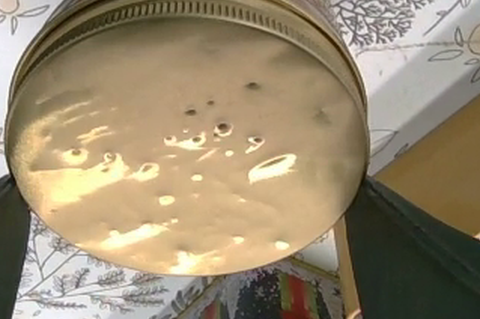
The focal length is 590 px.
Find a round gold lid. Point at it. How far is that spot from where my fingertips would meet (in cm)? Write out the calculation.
Where the fingertips would meet: at (190, 188), depth ≈ 14.9 cm
Round gold lid: at (187, 127), depth ≈ 12.6 cm
Ahead = object depth - fingertip depth = 12.6 - 14.9 = -2.3 cm
Right of the fingertips ≈ 0.0 cm
Down from the fingertips ≈ -1.6 cm
Distance = √(ahead² + right² + down²) = √((-2.3)² + 0.0² + (-1.6)²) = 2.8 cm
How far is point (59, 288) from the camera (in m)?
0.292
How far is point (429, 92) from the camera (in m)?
0.205
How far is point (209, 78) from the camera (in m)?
0.121
